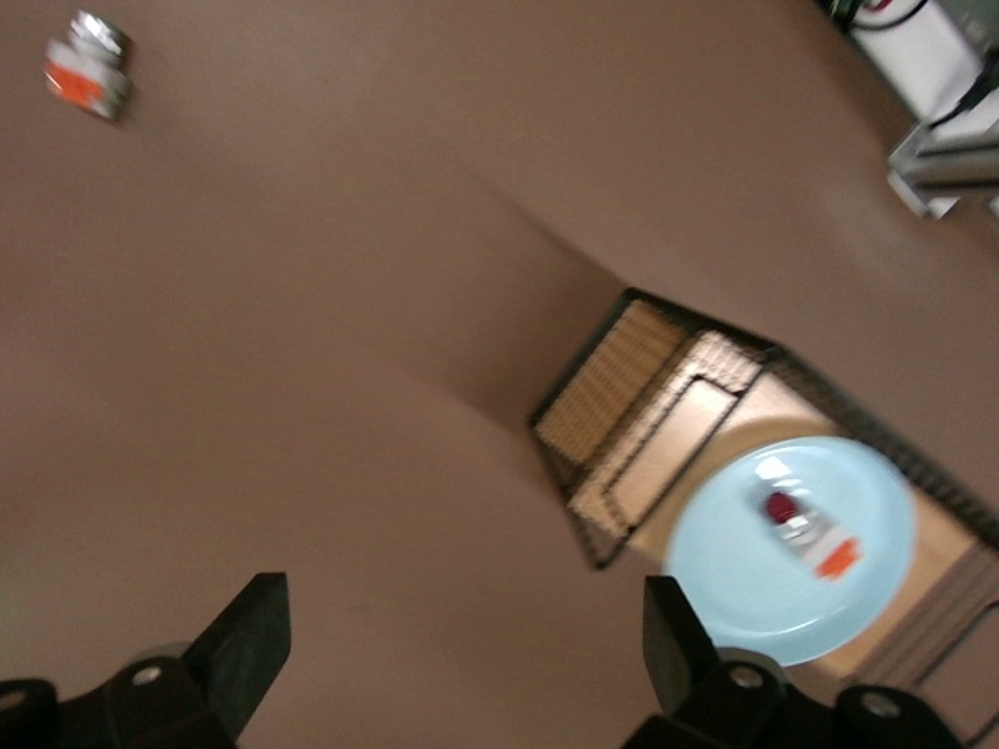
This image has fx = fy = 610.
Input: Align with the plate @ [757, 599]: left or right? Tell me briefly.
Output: I'm going with right.
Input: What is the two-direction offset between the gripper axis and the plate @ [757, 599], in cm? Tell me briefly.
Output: Move 20.1 centimeters right and 12.8 centimeters down.
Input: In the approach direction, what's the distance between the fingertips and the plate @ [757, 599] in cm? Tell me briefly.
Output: Around 28.0 centimeters to go.
